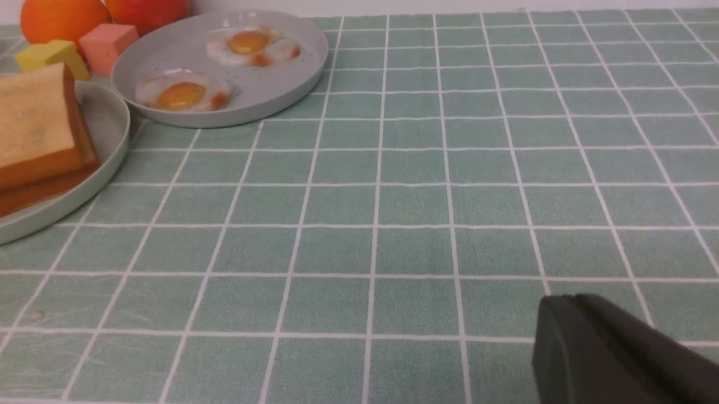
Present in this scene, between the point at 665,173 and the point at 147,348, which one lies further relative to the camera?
the point at 665,173

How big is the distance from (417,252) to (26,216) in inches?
9.74

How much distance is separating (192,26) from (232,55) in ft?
0.22

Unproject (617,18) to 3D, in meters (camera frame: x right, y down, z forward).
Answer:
(0.248, -0.194, 0.515)

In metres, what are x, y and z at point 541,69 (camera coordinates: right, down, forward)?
(0.151, -0.126, 0.454)

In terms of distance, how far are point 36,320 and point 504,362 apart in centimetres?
25.6

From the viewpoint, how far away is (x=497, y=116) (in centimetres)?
40.5

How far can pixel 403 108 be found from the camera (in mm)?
424

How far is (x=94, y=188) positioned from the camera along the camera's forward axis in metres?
0.35

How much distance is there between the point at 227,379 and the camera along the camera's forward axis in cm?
25.5

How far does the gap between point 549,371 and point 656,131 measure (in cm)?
35.1

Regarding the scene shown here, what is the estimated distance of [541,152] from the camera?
36.9cm

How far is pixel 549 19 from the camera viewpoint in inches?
20.61

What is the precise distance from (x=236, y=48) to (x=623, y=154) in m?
0.36

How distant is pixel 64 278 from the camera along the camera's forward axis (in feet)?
1.02

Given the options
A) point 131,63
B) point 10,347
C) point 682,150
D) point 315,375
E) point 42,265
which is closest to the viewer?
point 315,375

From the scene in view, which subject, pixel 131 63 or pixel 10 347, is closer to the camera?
pixel 10 347

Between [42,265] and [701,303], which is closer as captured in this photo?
[701,303]

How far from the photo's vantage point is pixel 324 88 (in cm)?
45.3

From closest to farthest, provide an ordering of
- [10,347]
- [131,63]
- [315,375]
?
[315,375] → [10,347] → [131,63]

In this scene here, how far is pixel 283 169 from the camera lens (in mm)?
374

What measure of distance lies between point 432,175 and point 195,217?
0.17m

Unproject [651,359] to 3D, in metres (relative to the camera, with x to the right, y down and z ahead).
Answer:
(0.047, 0.025, 0.085)
